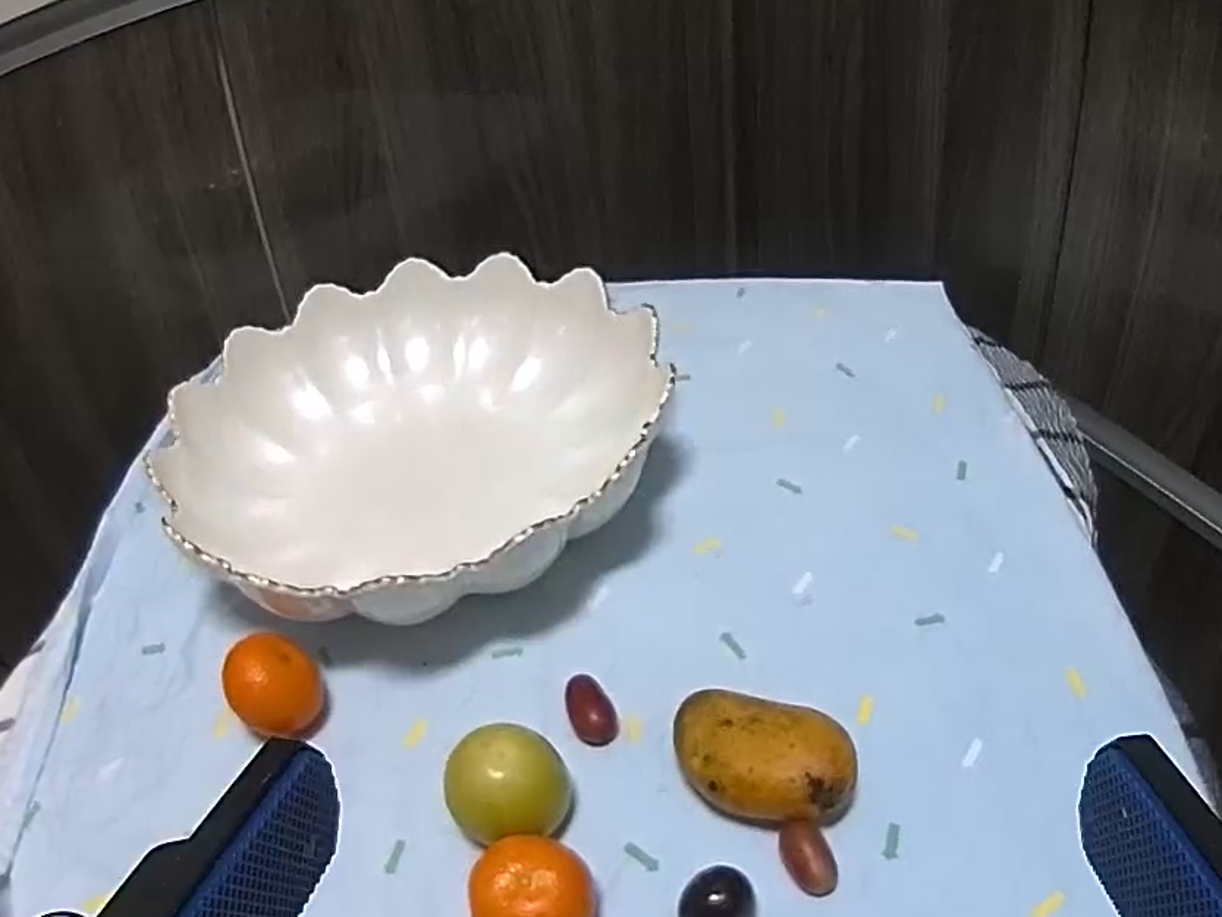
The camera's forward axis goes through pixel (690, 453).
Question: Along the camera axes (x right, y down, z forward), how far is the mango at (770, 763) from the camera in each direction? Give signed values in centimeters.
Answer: (2.3, 10.2, 31.4)

